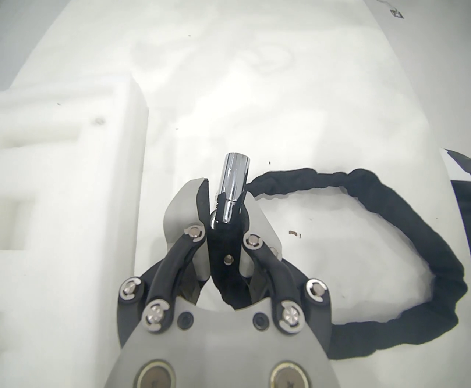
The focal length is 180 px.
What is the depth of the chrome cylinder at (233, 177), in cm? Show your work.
Real size: about 5.0 cm
Opposite edges: (224, 222), (239, 153)
Apparent size = sqrt((239 - 224)^2 + (222 - 153)^2) = 71 px
Distance = focal length * real size / apparent size = 180 * 5.0 / 71 = 12.7 cm
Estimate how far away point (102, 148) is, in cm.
15.1
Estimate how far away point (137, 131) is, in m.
0.180
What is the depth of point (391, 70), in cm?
24.6
